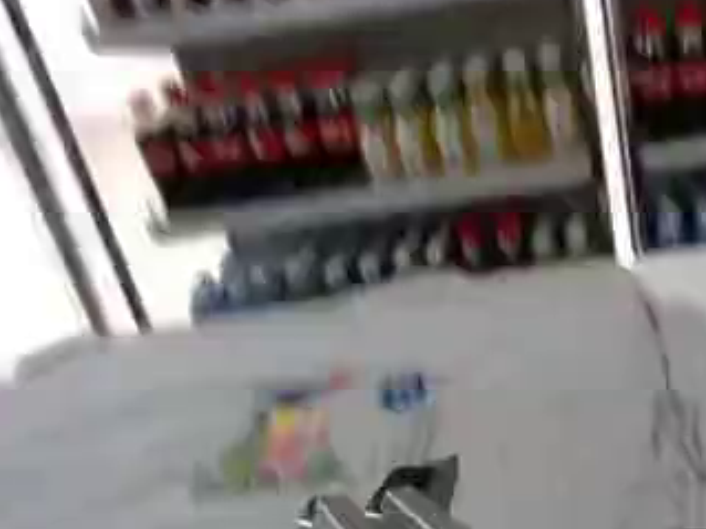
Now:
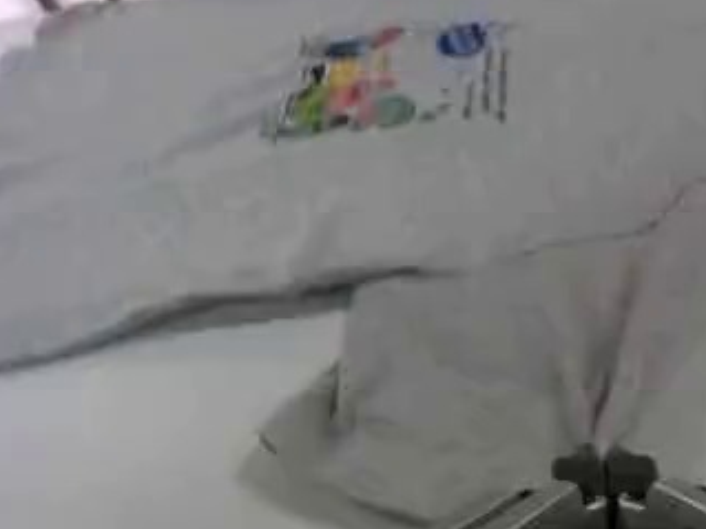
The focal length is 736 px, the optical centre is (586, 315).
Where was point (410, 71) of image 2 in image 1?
[345, 428]
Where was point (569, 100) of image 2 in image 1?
[485, 470]
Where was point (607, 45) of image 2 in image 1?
[531, 407]
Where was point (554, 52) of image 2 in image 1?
[481, 412]
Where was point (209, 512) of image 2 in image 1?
out of view
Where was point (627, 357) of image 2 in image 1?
out of view
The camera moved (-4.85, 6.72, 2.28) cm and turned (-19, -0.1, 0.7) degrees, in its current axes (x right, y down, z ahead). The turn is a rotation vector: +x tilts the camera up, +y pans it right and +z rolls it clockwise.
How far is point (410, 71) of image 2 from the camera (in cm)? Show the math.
In image 1: (345, 428)
Lens distortion: small
Without the rotation = (345, 428) rotated by (19, 0.1, -0.7) degrees = (345, 185)
Parallax in y = 185 - 71 = 114 px
Pixels from centre = 185 - 315 = -130 px
Depth = (focal length * move down - pixels from centre * move ahead) / parallax = (736 * 6.72 - (-130) * 2.28) / 114 = (4945.92 - (-296.4)) / 114 = 5242.32 / 114 = 46.0 cm
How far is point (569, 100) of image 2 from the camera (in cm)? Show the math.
In image 1: (485, 470)
Lens distortion: small
Without the rotation = (485, 470) rotated by (19, 0.1, -0.7) degrees = (488, 224)
Parallax in y = 224 - 100 = 124 px
Pixels from centre = 224 - 315 = -91 px
Depth = (focal length * move down - pixels from centre * move ahead) / parallax = (736 * 6.72 - (-91) * 2.28) / 124 = (4945.92 - (-207.48)) / 124 = 5153.4 / 124 = 41.6 cm
